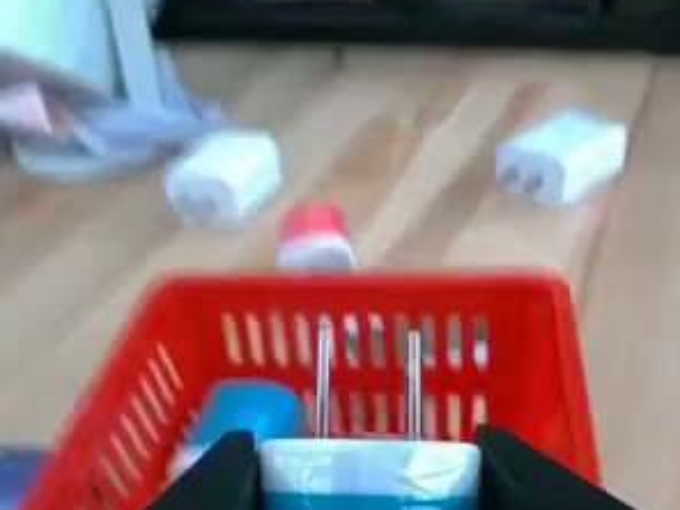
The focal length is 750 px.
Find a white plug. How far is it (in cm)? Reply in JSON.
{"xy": [559, 157], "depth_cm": 31.7}
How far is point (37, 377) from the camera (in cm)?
27.9
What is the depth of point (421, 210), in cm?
34.2
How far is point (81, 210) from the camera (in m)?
0.384
